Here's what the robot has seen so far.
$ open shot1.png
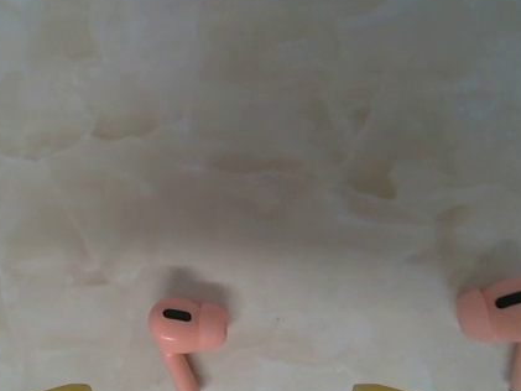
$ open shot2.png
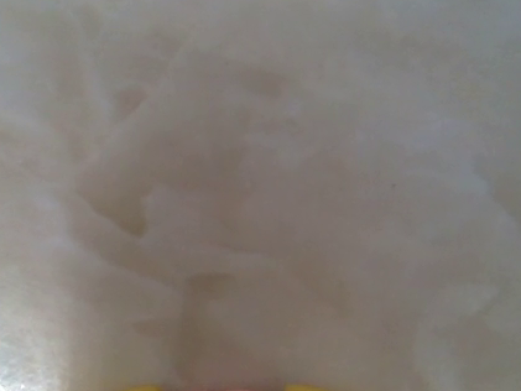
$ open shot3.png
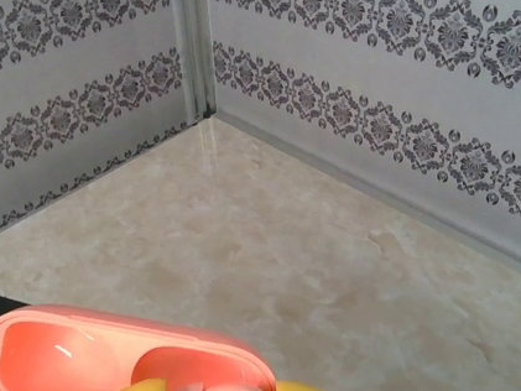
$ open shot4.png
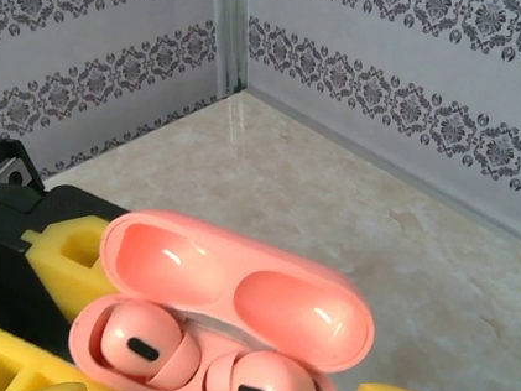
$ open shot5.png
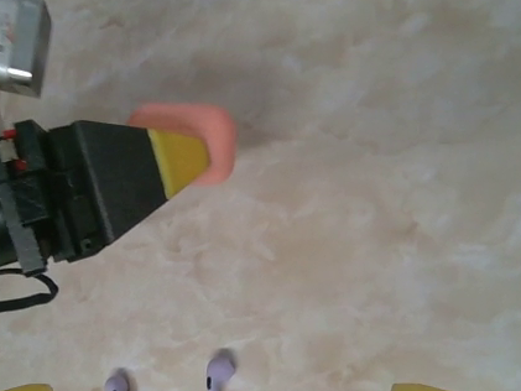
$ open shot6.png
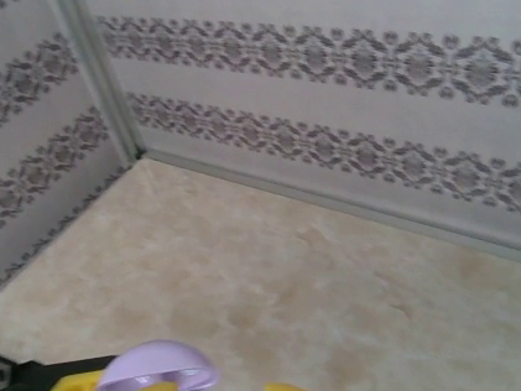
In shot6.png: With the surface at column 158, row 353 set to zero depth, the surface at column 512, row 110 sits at 32.5 centimetres.
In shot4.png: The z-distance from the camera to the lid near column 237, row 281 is 10.1 centimetres.
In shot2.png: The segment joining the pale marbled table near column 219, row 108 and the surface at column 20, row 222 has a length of 4.0 centimetres.
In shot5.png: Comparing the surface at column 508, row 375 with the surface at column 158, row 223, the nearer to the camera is the surface at column 508, row 375.
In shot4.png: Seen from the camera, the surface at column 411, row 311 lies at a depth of 48.8 centimetres.
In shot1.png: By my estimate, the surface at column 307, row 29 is 13.4 centimetres from the camera.
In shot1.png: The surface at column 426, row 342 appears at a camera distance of 13.3 centimetres.
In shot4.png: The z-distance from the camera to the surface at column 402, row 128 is 66.0 centimetres.
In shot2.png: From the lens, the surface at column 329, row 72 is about 8.6 centimetres away.
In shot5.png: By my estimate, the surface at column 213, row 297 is 31.3 centimetres from the camera.
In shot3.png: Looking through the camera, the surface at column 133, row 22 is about 70.1 centimetres away.
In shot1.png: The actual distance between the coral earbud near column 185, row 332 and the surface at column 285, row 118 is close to 6.4 centimetres.
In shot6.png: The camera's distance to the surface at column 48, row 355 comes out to 57.5 centimetres.
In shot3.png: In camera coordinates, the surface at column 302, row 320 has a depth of 49.0 centimetres.
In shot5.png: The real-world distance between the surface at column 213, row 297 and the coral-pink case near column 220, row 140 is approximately 10.9 centimetres.
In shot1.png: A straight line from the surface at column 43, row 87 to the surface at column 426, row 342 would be 13.2 centimetres long.
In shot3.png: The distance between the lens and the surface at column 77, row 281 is 53.5 centimetres.
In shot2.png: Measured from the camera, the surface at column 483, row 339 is 9.5 centimetres away.
